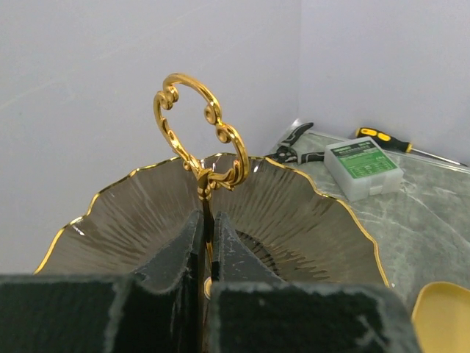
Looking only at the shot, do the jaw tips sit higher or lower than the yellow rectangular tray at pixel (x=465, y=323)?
Higher.
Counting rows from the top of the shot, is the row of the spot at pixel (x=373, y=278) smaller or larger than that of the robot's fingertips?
Larger.
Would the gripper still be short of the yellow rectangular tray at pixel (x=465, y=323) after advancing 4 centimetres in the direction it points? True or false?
False.
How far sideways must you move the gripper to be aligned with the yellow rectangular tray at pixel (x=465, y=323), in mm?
right 276
